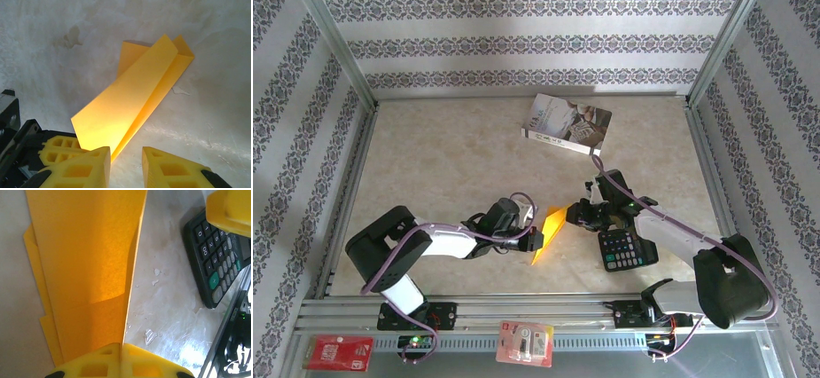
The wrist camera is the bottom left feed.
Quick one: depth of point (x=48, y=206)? 93mm
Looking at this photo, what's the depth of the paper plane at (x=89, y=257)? 107mm
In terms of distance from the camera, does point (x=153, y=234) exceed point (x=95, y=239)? yes
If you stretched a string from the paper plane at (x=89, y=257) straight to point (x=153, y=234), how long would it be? 80mm
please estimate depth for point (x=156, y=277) 167mm
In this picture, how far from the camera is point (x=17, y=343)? 81mm
